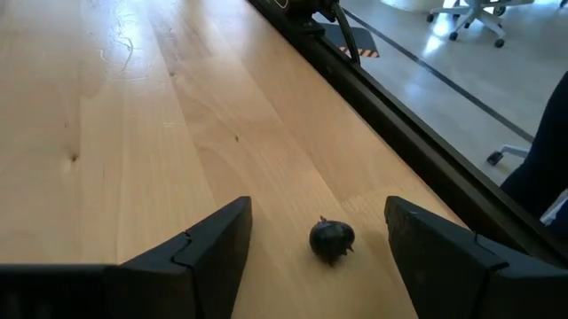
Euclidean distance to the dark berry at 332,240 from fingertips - 1.5 centimetres
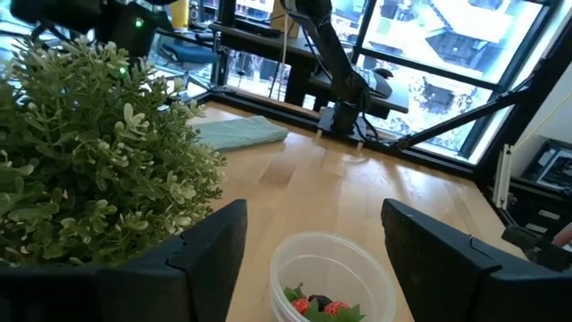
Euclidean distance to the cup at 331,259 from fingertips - 19.7 centimetres
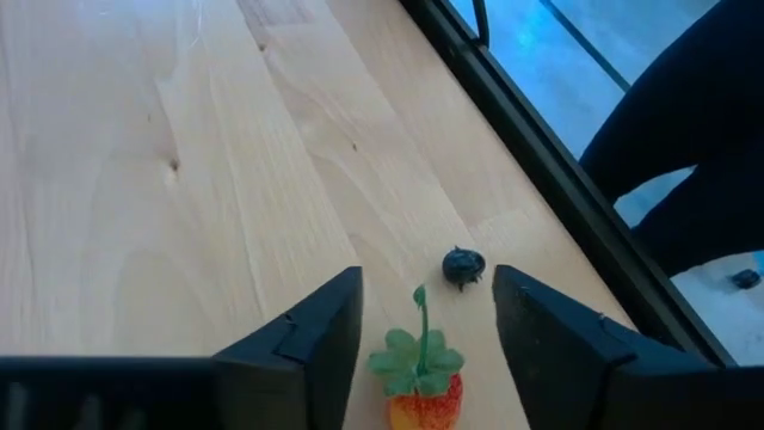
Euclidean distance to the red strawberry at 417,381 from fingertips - 2.6 centimetres
